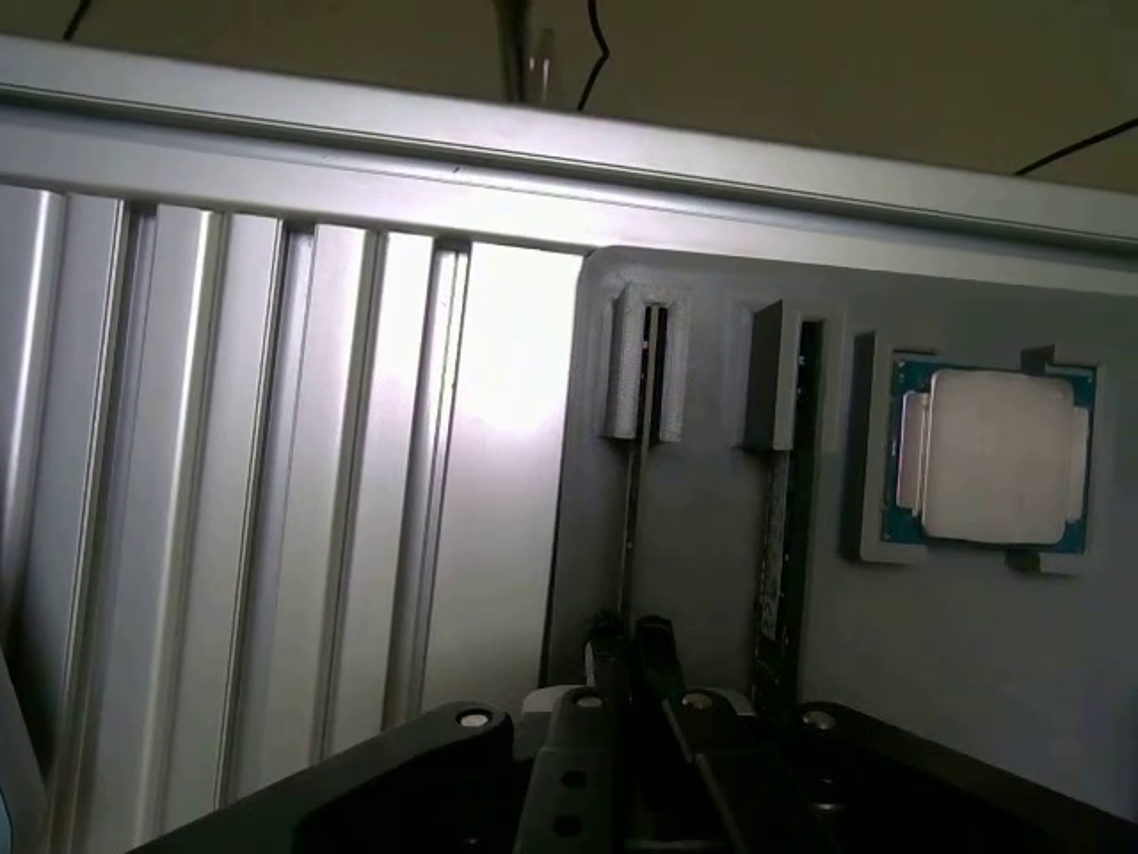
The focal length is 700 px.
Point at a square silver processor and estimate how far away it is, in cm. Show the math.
Position in the image: (993, 443)
Opposite edges: (987, 541), (998, 372)
Span in the image = sqrt((998 - 987)^2 + (541 - 372)^2) = 169 px
Actual span ≈ 4.1 cm
Depth = focal length * actual span / span in the image = 700 * 4.1 / 169 = 17.0 cm
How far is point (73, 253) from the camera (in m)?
0.175
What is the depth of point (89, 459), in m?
0.174
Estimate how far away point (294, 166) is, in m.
0.179
